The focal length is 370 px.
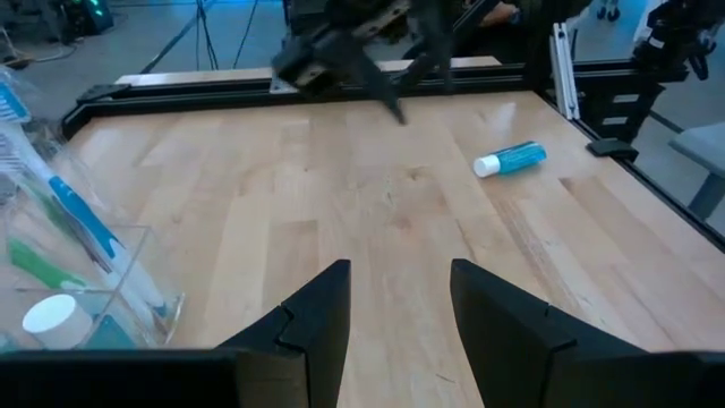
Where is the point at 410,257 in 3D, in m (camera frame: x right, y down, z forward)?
(0.041, 0.045, 0.332)

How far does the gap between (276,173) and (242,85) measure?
25.0 centimetres

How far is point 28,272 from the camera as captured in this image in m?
0.210

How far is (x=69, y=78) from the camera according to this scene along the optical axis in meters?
2.856

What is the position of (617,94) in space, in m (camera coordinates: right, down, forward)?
(0.434, -0.195, 0.625)

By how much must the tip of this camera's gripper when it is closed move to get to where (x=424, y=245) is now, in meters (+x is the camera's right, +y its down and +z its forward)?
(0.045, 0.016, 0.234)

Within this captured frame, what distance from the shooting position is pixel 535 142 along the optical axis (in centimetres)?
48.3

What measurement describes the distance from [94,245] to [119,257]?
0.64 inches

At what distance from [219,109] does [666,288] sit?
591 mm

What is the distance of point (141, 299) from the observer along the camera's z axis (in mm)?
247

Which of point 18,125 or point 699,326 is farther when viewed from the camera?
point 699,326

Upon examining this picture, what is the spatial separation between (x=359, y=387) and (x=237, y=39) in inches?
150.25

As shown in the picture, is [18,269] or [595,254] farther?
[595,254]

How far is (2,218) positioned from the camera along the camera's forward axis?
0.695 feet

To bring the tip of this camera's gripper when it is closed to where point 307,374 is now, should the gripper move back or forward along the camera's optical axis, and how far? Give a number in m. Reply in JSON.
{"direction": "back", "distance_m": 0.050}

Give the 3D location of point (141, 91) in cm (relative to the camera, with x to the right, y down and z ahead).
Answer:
(-36.4, -18.9, 58.9)

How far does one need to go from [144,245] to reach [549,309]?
259 mm

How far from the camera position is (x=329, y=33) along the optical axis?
25.6cm

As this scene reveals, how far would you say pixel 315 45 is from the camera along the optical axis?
0.844 feet

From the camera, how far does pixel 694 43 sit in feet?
1.934

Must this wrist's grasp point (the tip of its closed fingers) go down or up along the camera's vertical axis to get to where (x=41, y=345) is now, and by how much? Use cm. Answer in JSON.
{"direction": "down", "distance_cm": 5.0}

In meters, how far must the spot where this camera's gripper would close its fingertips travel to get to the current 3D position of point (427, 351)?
0.179

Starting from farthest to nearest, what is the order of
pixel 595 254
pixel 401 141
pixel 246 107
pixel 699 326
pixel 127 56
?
pixel 127 56, pixel 246 107, pixel 401 141, pixel 595 254, pixel 699 326

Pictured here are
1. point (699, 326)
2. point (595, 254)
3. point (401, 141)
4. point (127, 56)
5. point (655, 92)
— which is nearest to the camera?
point (699, 326)

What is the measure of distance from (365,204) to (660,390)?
13.93 inches

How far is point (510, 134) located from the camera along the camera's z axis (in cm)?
50.0

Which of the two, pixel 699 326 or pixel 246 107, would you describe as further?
pixel 246 107
